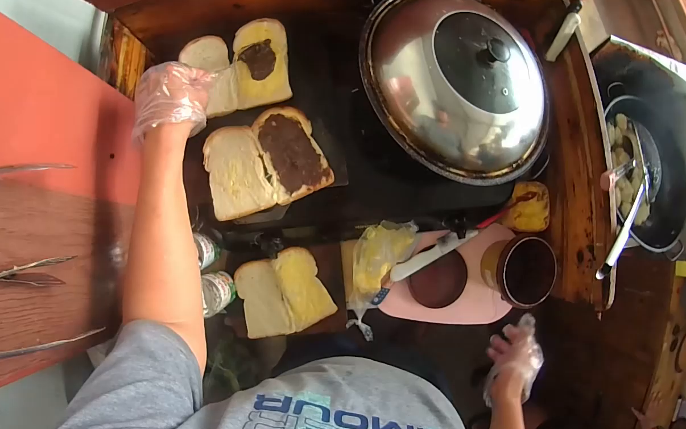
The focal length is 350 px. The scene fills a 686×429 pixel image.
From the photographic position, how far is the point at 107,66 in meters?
0.44

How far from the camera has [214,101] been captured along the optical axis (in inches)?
20.90

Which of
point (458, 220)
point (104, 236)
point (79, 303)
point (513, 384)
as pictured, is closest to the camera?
point (79, 303)

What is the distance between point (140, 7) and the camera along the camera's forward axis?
1.446 feet

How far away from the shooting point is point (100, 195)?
414mm

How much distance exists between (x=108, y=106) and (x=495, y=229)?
0.76 m

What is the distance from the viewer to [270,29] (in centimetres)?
51.7

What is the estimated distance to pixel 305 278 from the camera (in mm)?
652

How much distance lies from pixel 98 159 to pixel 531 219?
790mm

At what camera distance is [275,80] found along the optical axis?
518 millimetres

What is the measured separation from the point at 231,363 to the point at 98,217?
601mm

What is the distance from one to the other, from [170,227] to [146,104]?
0.527ft

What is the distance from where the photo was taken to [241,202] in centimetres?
51.5

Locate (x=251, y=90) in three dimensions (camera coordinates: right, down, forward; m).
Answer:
(-0.140, -0.200, 0.522)

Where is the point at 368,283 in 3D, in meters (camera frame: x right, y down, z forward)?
(0.049, 0.128, 0.645)

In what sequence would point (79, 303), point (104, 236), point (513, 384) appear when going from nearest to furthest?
point (79, 303) < point (104, 236) < point (513, 384)

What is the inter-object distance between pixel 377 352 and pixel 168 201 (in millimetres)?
1075

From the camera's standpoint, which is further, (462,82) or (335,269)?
(335,269)

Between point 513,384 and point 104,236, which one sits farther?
point 513,384

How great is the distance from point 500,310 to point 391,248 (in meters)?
0.32

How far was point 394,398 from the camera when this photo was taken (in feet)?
1.22

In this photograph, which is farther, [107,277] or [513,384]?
[513,384]

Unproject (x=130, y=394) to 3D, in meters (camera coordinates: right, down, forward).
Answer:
(-0.167, 0.146, 0.217)
